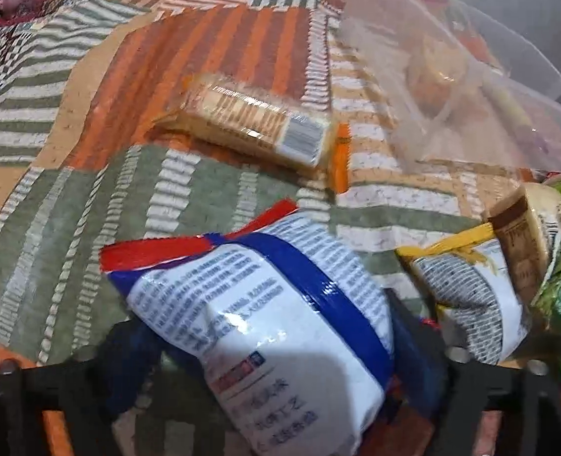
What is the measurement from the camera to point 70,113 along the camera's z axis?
0.18 metres

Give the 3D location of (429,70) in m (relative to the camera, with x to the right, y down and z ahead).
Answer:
(0.081, -0.083, 0.133)

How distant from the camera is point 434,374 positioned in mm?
66

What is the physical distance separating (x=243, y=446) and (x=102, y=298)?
8.4 centimetres

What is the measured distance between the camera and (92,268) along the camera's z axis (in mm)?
120

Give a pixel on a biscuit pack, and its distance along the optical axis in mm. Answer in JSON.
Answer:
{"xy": [252, 123], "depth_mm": 142}

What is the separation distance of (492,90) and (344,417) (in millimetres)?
155

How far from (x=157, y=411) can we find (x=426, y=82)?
20.0 centimetres

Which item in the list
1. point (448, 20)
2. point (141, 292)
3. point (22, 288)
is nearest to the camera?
point (141, 292)

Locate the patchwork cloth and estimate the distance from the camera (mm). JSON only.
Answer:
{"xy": [24, 188], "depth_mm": 153}

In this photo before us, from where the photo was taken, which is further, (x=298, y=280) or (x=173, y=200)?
(x=173, y=200)

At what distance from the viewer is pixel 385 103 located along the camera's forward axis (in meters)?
0.19

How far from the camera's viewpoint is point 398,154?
0.17 m

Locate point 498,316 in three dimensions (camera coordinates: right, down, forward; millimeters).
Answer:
(91, 38, 100)

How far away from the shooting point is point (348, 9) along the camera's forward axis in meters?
0.21

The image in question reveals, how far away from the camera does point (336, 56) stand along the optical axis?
218 mm

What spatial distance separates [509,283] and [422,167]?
0.290 feet

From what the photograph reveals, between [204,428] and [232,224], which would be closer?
[204,428]

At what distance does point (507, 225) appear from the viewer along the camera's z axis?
0.14m
